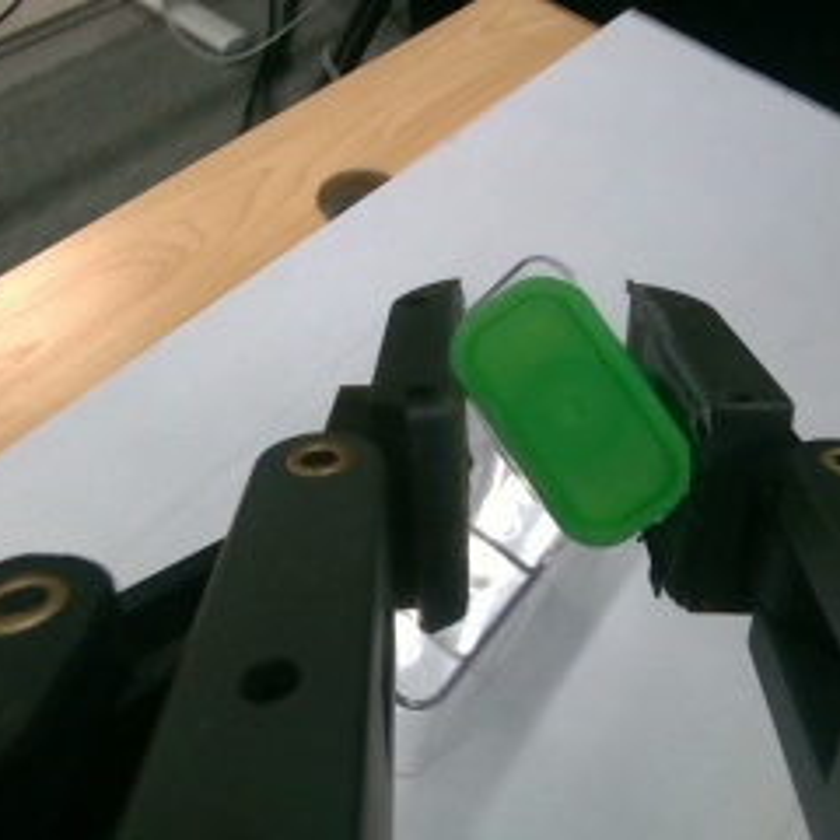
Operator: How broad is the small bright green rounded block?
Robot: 18 millimeters
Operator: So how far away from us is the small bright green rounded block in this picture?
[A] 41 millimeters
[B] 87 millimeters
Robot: [B] 87 millimeters
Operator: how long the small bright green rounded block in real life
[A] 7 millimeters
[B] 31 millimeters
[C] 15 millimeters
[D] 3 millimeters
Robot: [B] 31 millimeters
